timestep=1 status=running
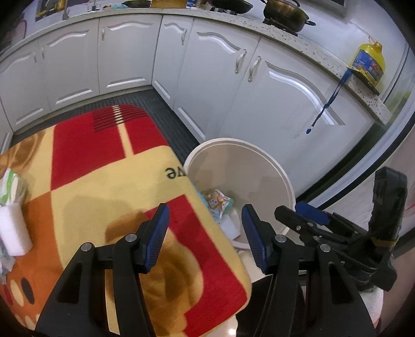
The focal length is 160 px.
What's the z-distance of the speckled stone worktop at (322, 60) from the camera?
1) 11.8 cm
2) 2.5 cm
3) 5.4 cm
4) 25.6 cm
4)
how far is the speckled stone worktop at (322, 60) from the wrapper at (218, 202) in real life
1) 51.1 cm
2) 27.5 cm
1)
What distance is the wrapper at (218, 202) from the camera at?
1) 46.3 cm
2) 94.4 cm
1)
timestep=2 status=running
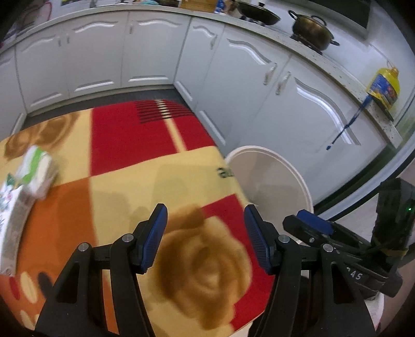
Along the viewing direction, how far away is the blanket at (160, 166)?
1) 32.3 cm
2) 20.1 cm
2)
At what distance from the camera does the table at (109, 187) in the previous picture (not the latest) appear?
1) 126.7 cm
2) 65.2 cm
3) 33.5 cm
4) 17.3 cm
4)
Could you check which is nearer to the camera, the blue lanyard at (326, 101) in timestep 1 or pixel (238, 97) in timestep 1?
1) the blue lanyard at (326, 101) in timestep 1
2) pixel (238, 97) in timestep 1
1)
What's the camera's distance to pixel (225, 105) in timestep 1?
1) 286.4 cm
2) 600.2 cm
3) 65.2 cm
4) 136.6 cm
3)
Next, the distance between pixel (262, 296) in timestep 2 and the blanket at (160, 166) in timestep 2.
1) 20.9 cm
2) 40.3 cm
1)
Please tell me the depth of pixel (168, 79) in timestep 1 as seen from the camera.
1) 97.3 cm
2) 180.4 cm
1)
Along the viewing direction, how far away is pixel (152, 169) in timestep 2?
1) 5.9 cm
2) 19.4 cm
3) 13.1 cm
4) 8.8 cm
2)
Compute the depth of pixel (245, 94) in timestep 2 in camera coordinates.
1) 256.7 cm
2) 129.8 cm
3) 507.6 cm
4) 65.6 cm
4)
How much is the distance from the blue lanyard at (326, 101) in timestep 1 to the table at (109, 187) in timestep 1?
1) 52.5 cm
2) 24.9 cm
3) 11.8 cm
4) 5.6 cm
1)
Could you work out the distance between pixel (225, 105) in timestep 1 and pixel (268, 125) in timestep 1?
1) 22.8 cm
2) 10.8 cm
1)
